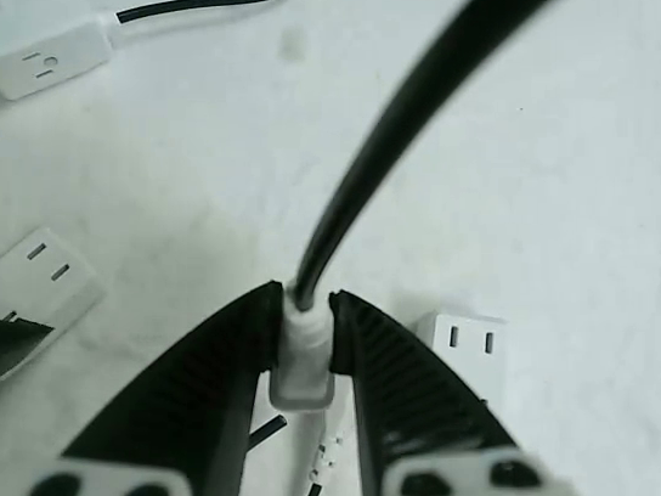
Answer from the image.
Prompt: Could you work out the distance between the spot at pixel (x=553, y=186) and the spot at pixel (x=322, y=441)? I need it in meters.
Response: Looks like 0.134 m.

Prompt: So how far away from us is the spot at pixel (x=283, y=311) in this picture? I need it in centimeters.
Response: I'd say 12.5 cm.

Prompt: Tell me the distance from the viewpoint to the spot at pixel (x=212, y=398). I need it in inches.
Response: Somewhere near 3.8 in.

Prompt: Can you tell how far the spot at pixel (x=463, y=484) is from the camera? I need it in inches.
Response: 3.0 in, roughly.

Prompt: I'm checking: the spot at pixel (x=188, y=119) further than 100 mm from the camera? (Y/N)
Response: Y

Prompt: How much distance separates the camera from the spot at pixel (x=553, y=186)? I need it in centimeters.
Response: 22.4 cm, roughly.

